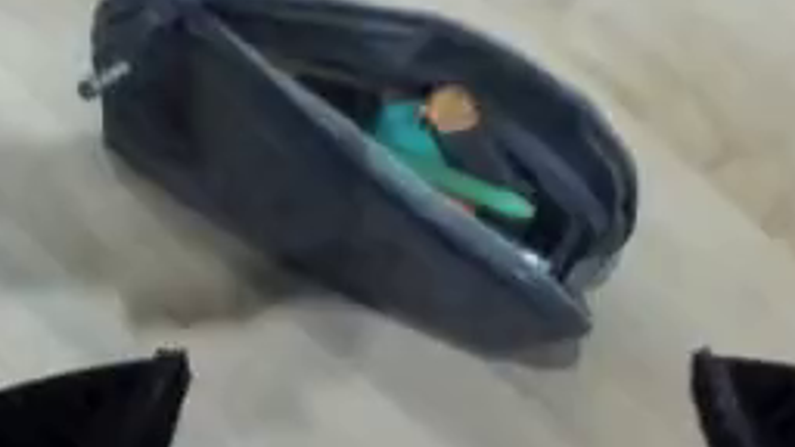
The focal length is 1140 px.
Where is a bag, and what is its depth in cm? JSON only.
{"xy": [265, 79], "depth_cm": 42.2}
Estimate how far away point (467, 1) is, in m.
0.54
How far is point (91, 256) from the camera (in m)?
0.49
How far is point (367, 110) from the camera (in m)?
0.49
